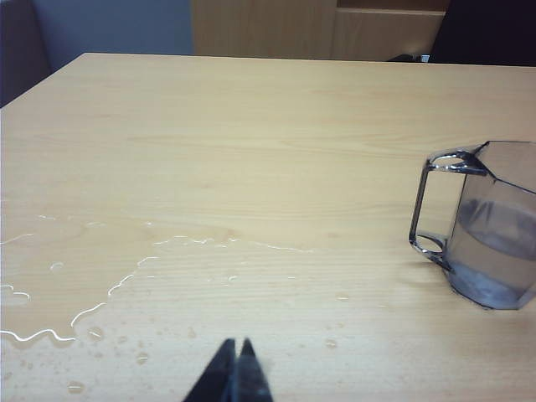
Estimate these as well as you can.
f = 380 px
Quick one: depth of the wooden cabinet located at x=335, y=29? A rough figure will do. The camera is 138 centimetres from the wooden cabinet located at x=335, y=29.
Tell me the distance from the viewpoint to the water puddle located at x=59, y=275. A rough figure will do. Roughly 29 centimetres from the viewpoint.
